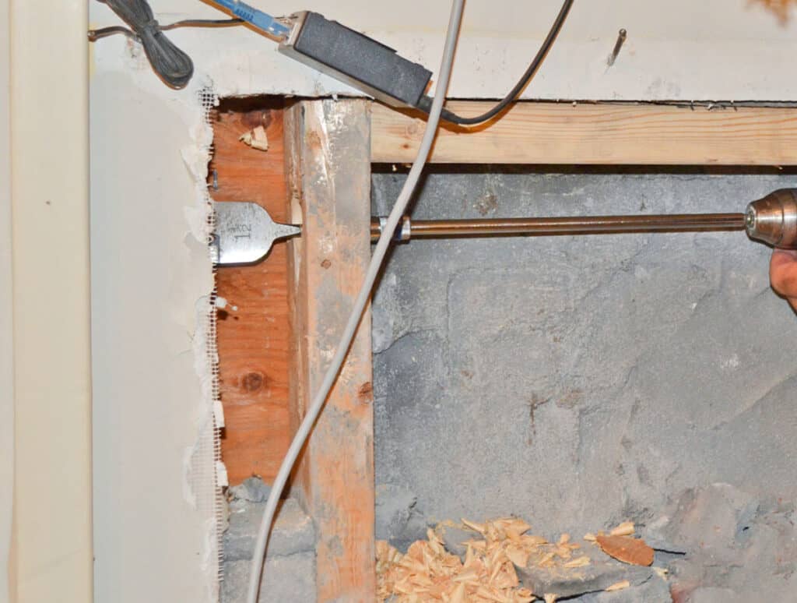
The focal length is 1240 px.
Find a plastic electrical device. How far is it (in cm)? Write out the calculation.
Pixel: (356, 59)
Opposite edges: (292, 30), (426, 91)
Apparent size = √((426 - 292)² + (91 - 30)²) = 147 px
Real size ≈ 9.3 cm
Depth = focal length · real size / apparent size = 1240 · 9.3 / 147 = 78.4 cm
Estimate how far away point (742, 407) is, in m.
1.04
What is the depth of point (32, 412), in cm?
75.7
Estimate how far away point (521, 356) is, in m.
1.01
